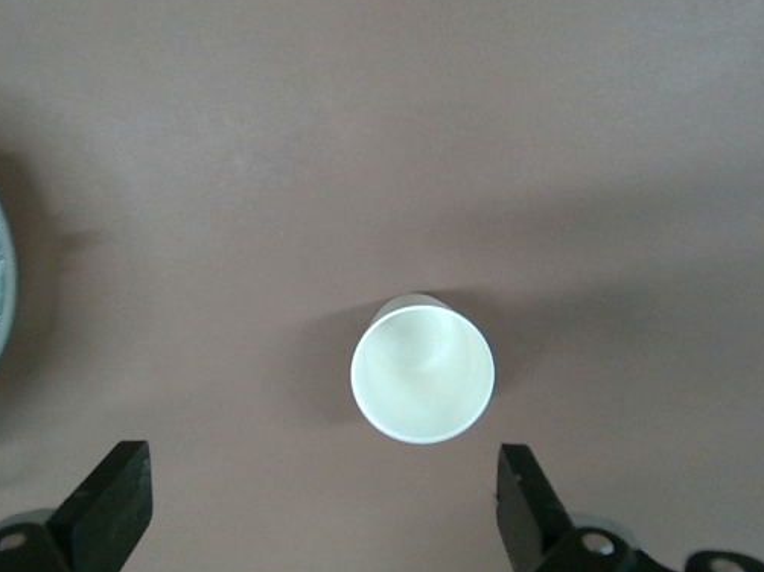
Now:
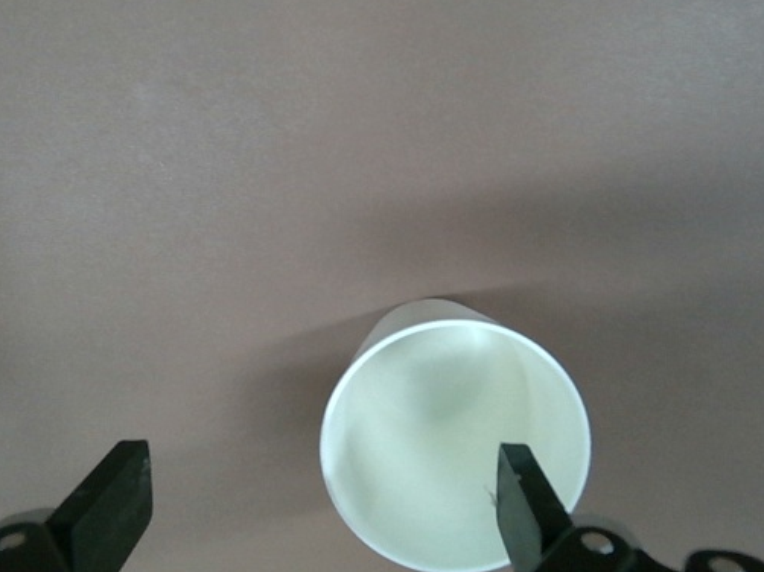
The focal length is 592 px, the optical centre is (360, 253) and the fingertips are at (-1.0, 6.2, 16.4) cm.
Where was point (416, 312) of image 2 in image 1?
[406, 301]
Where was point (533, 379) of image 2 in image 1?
[473, 354]
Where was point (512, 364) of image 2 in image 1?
[463, 341]
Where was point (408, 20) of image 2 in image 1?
[408, 119]
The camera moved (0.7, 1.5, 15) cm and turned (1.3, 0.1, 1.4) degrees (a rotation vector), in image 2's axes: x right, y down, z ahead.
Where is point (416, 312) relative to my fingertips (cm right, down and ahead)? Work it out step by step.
Match in image 1: (406, 301)
Lens distortion: small, but the point shifts too little to triangulate reliably
Estimated depth ≈ 20.5 cm
Right of the camera = (x − centre x) × depth ÷ focal length = (416 − 360) × 20.5 ÷ 592 = 1.9 cm
Down from the camera = (y − centre y) × depth ÷ focal length = (312 − 253) × 20.5 ÷ 592 = 2.0 cm
Offset = (right, down, depth) − fingertips = (1.9, 2.0, 20.5) − (-1.0, 6.2, 16.4) = (2.9, -4.2, 4.1) cm
Would closing now pinch that exact spot? no
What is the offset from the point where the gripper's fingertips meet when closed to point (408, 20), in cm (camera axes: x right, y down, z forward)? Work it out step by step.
Match in image 1: (408, 119)
Lens distortion: small
Corrected for the turn = (408, 119) rotated by (-1.3, -0.1, -1.4) degrees = (404, 132)
Disparity in y = 132 − 20 = 112 px
Pixels from centre = 132 − 253 = -121 px
Depth = (focal length × move down − pixels from centre × move ahead) ÷ disparity = (592 × 1.5 − (-121) × 15) ÷ 112 = (888 − (-1815)) ÷ 112 = 2703 ÷ 112 = 24.1 cm
Right of the camera = (x − centre x) × depth ÷ focal length = (408 − 360) × 24.1 ÷ 592 = 2.0 cm
Down from the camera = (y − centre y) × depth ÷ focal length = (20 − 253) × 24.1 ÷ 592 = -9.5 cm
Offset = (right, down, depth) − fingertips = (2.0, -9.5, 24.1) − (-1.0, 6.2, 16.4) = (3.0, -15.7, 7.7) cm
Would closing now pinch that exact spot? no
